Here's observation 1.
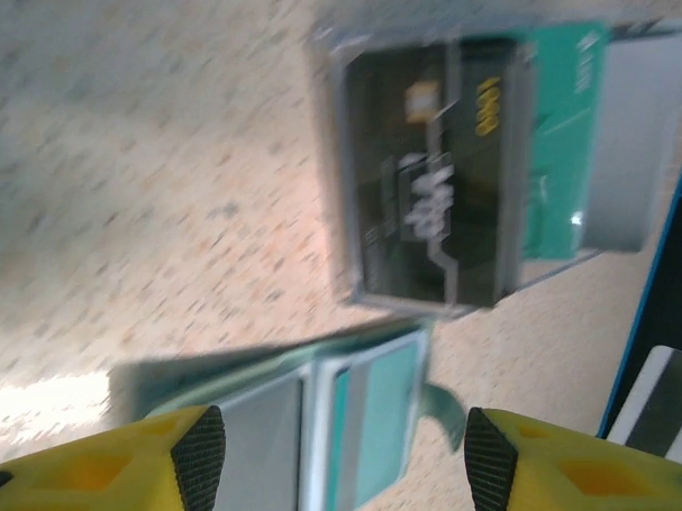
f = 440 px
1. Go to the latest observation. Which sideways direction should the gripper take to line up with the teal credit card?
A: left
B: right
B
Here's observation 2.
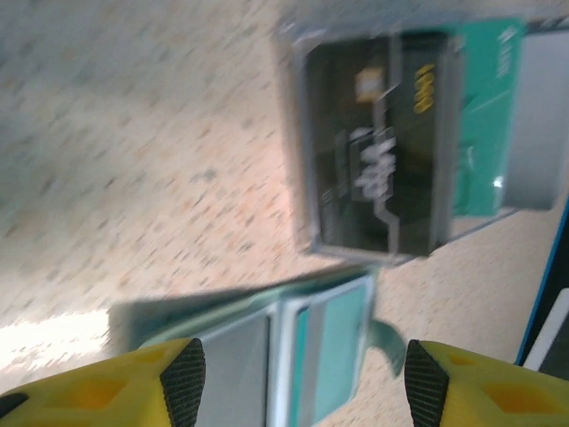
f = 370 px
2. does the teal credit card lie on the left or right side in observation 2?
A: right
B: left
A
